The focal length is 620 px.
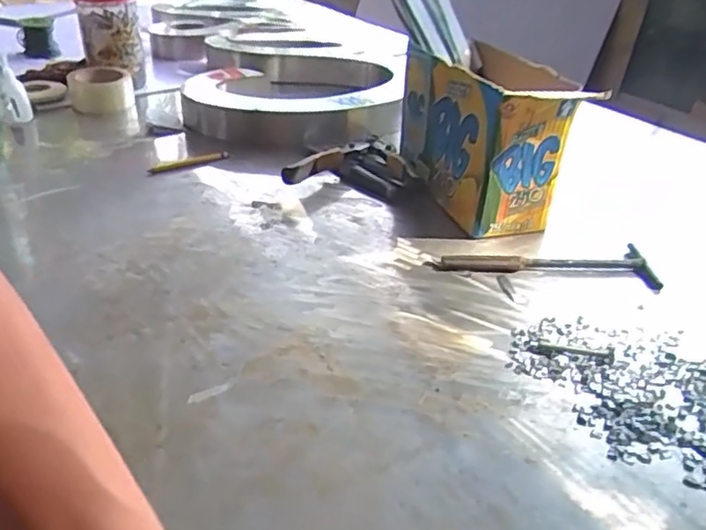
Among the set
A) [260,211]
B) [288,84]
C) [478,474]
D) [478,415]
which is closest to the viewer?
[478,474]

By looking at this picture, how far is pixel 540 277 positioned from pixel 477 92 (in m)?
0.21

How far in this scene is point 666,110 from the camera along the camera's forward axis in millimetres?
1761

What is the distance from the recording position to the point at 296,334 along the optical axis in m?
0.56

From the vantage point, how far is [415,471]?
0.44 m

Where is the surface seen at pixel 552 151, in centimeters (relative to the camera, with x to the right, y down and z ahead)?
(21.9, -12.4, 68.3)

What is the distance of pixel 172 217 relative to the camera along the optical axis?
0.74 m

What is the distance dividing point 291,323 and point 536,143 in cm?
33.0

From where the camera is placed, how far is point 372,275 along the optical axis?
0.65m

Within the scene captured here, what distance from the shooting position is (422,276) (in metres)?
0.66

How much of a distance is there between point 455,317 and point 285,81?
805 millimetres

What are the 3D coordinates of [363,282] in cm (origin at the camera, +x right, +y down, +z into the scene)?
(1.1, 1.8, 64.4)

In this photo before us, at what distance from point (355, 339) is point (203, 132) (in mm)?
550

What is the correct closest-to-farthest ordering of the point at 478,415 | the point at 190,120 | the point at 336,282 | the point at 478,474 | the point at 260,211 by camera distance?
the point at 478,474 < the point at 478,415 < the point at 336,282 < the point at 260,211 < the point at 190,120

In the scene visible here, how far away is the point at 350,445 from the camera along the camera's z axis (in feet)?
1.48

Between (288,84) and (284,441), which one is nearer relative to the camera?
(284,441)

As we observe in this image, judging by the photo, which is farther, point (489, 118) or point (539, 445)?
point (489, 118)

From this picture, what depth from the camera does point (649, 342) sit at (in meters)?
0.57

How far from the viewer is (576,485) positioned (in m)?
0.43

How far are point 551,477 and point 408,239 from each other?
340 mm

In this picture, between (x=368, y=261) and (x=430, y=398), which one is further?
(x=368, y=261)

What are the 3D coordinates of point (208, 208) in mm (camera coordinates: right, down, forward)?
(-178, -70, 762)

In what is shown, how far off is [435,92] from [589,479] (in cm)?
50.2
